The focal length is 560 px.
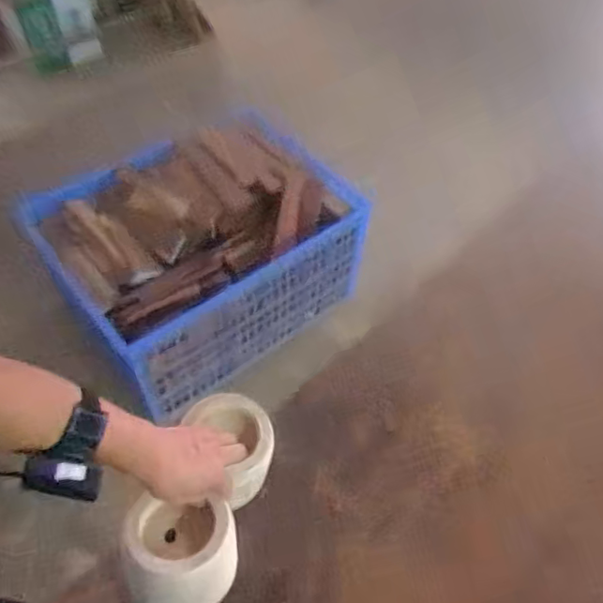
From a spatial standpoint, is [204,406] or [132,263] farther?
[132,263]

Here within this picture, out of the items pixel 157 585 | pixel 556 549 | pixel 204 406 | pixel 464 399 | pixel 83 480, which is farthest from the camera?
pixel 464 399

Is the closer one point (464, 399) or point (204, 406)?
point (204, 406)

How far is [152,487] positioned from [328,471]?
0.96m

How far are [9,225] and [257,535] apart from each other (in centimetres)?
100.0

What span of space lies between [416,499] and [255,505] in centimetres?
42.5

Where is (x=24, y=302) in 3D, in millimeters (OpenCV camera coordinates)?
(-663, 3, 1366)

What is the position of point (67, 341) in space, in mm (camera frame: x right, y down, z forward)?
(-551, 96, 1341)

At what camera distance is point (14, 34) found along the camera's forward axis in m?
2.08

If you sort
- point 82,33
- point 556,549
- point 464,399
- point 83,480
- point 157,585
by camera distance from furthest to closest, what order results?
1. point 82,33
2. point 464,399
3. point 556,549
4. point 157,585
5. point 83,480

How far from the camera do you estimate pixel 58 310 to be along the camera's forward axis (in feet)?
4.51

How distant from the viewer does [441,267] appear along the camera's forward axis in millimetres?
1913

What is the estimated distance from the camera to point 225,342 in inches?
58.60

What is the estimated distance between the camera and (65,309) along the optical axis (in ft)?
4.52

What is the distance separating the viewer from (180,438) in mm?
625

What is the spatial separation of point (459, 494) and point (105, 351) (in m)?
0.97

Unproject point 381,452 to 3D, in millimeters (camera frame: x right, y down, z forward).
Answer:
(220, 416, 1525)

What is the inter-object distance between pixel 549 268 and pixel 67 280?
1.41 m

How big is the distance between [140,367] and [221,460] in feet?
2.41

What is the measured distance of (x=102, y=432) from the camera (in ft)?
1.86

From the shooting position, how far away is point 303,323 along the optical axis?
66.33 inches

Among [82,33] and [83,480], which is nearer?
[83,480]

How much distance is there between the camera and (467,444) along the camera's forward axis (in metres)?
1.51
